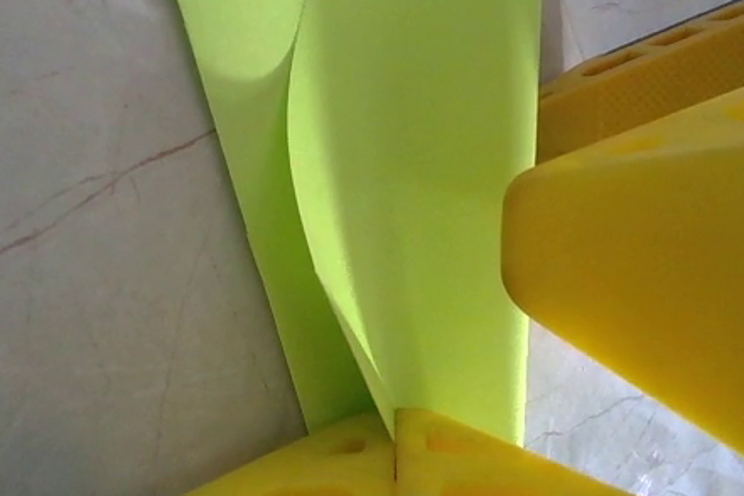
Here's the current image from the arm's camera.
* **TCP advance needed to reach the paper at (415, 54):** 15 mm.
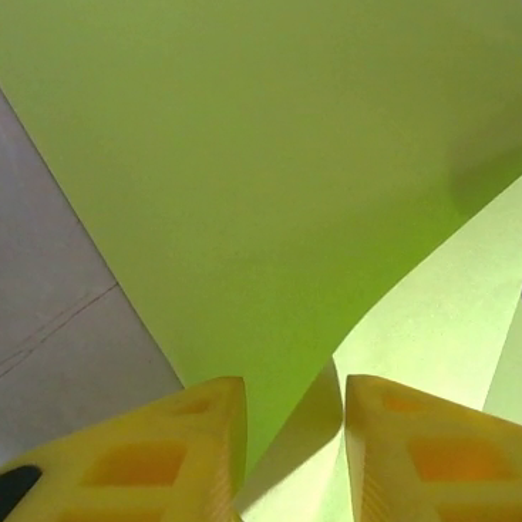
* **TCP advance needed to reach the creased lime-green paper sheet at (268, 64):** 56 mm.
